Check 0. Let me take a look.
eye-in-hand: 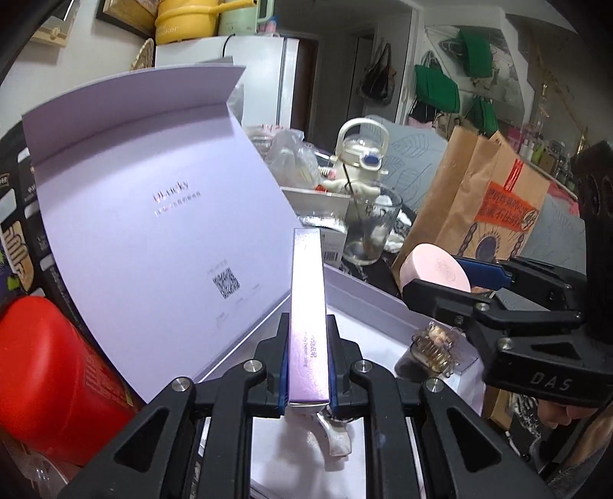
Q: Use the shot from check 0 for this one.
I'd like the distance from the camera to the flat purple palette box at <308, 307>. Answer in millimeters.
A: 96 millimeters
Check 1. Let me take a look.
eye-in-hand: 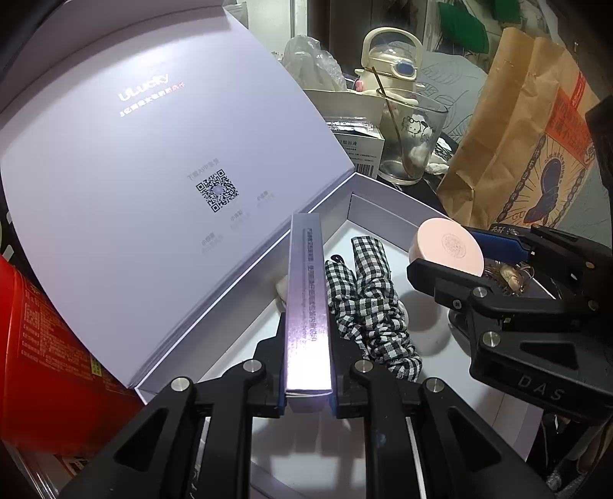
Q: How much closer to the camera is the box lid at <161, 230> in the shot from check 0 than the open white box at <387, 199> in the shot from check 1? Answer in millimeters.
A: 31 millimeters
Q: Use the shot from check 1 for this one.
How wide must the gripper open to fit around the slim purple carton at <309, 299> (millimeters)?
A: 17 millimeters
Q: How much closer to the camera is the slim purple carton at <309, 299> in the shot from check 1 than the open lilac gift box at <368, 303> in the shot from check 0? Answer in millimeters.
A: 156 millimeters
